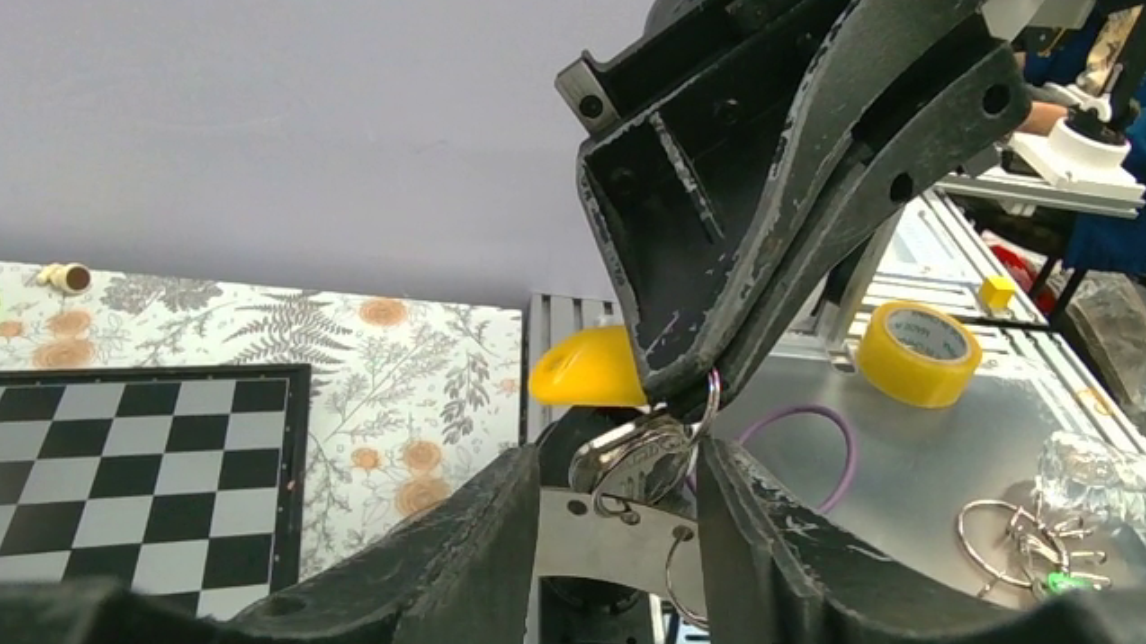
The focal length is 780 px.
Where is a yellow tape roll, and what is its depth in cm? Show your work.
Location: (918, 351)
Endpoints: (865, 331), (969, 380)
Size in the image = sqrt((969 - 865)^2 + (380 - 331)^2) = 115 px
True size ≈ 10.3 cm
Depth = focal length * true size / size in the image = 780 * 10.3 / 115 = 69.9 cm
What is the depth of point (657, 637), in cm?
48.2
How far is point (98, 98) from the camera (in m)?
0.595
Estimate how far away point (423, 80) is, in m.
0.611
